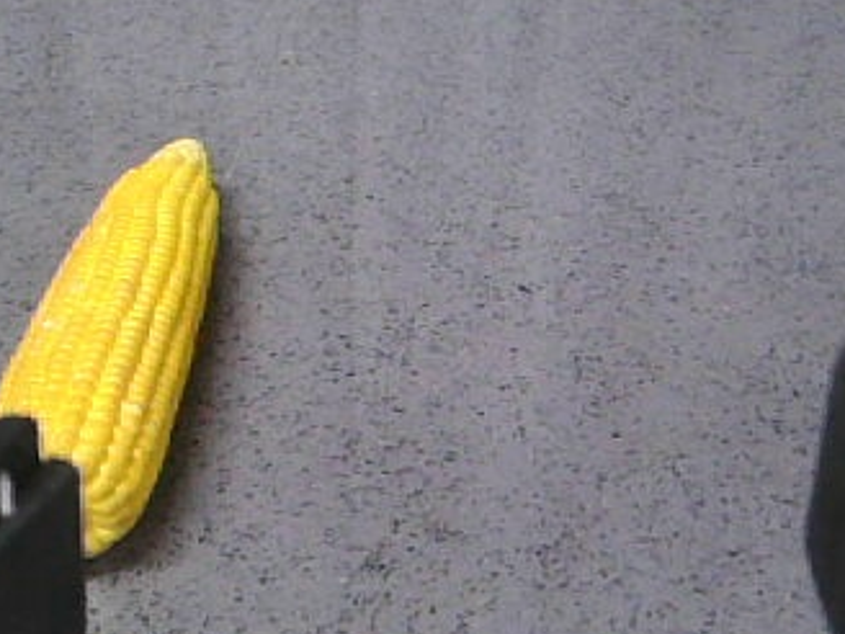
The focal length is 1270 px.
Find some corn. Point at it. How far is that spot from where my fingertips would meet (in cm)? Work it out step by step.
Where the fingertips would meet: at (447, 496), depth ≈ 11.7 cm
Corn: at (119, 333), depth ≈ 37.1 cm
Forward = object depth - fingertip depth = 37.1 - 11.7 = 25.4 cm
Right of the fingertips ≈ -8.9 cm
Down from the fingertips ≈ 2.2 cm
Straight-line distance = √(forward² + right² + down²) = √(25.4² + (-8.9)² + 2.2²) = 27.0 cm
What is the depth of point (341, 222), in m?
0.497
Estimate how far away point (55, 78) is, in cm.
57.6
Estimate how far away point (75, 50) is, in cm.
59.9
